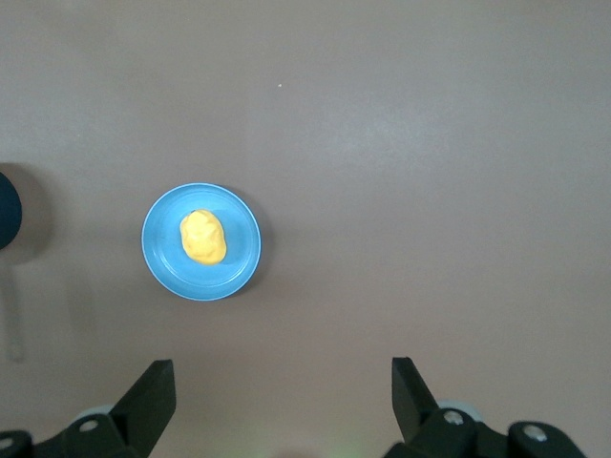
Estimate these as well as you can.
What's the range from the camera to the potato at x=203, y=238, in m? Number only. 0.573
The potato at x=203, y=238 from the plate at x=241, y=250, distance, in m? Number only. 0.071
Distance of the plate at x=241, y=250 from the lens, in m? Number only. 0.619
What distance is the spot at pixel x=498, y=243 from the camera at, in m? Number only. 0.622
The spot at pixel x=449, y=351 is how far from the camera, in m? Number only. 0.650
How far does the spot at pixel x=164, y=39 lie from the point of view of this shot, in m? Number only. 0.584
